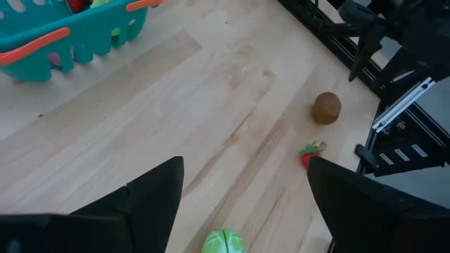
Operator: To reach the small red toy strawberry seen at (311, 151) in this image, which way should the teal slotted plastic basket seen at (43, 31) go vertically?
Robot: down
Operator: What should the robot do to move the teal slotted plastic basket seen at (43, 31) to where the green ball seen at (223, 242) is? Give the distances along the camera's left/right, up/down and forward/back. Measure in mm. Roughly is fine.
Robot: right 165, then down 219, then forward 53
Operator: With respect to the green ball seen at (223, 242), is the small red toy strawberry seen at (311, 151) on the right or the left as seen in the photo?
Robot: right
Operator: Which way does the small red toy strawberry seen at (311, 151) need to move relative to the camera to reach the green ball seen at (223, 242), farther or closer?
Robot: closer
